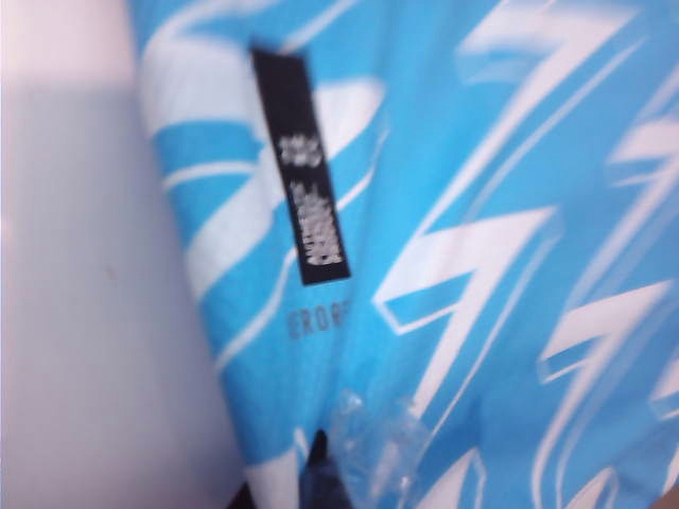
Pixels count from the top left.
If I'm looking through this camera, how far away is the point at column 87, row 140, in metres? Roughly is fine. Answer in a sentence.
From the viewpoint of this photo, the point at column 87, row 140 is 0.10m away.

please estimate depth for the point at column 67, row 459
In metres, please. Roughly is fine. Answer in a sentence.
The range from the camera to the point at column 67, row 459 is 0.11m.

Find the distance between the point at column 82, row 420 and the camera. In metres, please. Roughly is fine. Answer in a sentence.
The camera is separated from the point at column 82, row 420 by 0.11m.

